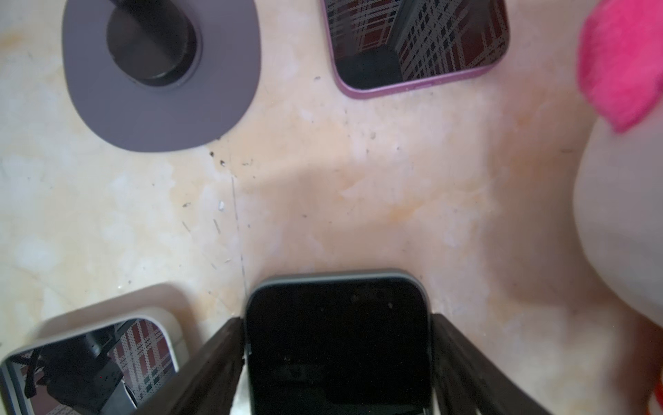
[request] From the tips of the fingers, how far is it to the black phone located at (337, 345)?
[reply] 4 millimeters.
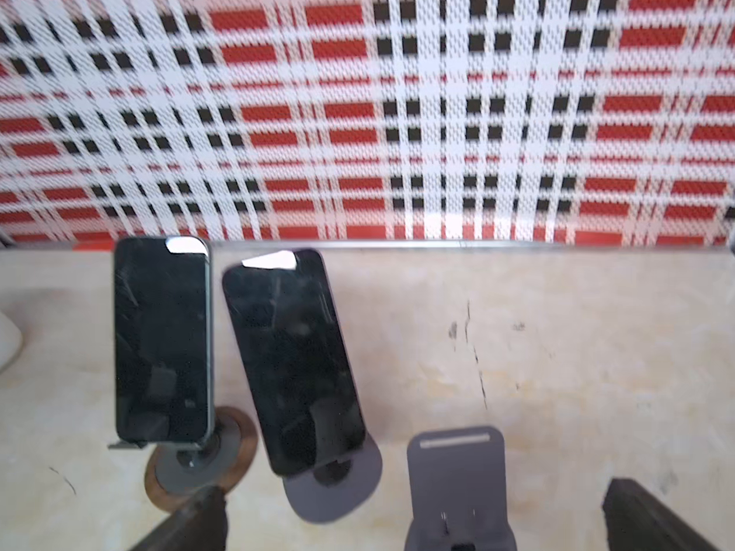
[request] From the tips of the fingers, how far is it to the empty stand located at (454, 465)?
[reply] 146 millimeters.
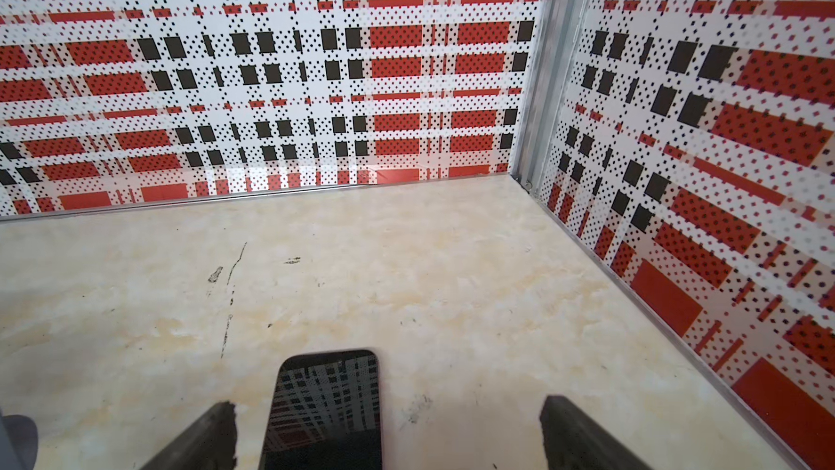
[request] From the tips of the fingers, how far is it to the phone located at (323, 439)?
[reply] 123 millimeters.
